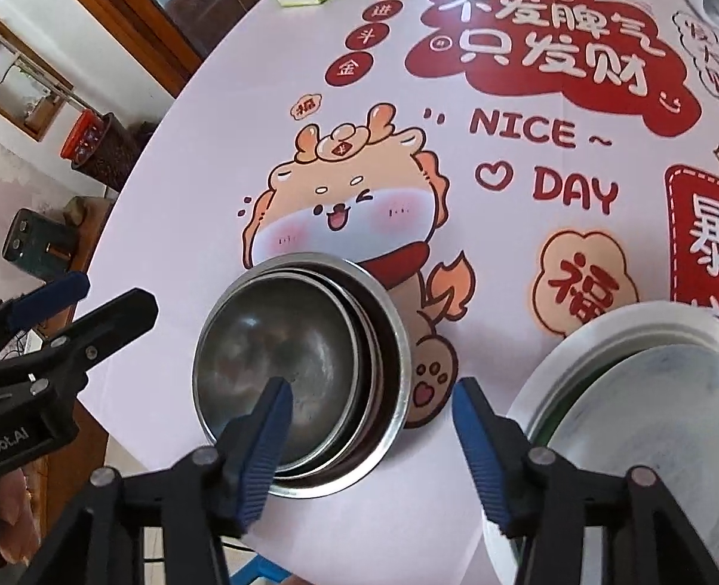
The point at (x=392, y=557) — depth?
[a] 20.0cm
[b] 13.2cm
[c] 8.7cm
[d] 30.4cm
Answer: [a]
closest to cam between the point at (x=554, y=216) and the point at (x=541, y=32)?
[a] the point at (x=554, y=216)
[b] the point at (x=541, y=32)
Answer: [a]
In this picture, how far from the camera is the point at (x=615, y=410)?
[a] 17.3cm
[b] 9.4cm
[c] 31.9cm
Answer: [a]
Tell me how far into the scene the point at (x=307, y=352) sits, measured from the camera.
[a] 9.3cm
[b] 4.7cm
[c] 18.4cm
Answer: [c]
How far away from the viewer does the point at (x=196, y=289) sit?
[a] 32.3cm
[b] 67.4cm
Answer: [a]
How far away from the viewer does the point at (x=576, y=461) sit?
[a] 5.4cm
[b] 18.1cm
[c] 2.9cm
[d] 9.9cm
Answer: [b]
